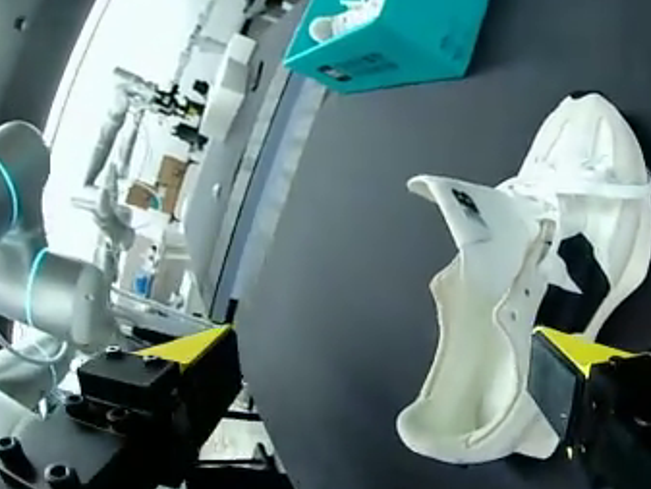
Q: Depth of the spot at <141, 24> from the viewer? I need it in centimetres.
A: Roughly 376.1cm.
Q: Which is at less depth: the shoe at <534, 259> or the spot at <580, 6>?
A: The shoe at <534, 259>.
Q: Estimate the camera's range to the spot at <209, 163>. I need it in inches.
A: Roughly 90.3in.
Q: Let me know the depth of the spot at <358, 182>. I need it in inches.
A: Roughly 24.8in.
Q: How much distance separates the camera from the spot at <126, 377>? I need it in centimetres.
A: Roughly 7.7cm.
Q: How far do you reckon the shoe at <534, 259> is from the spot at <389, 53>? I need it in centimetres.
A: Roughly 36.2cm.
